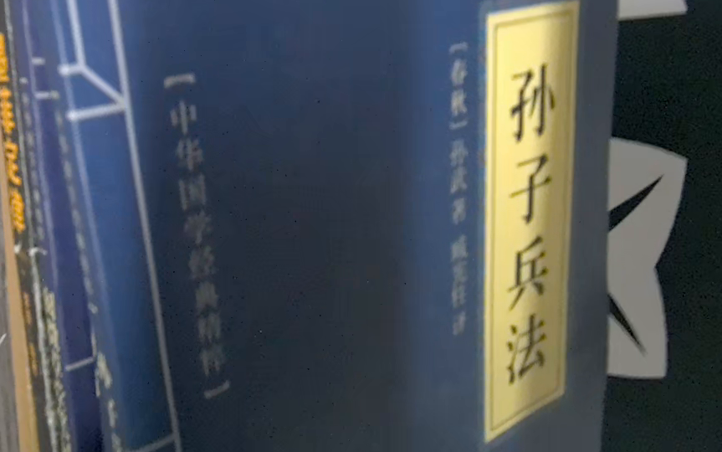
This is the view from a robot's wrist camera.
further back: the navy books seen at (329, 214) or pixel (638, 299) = pixel (638, 299)
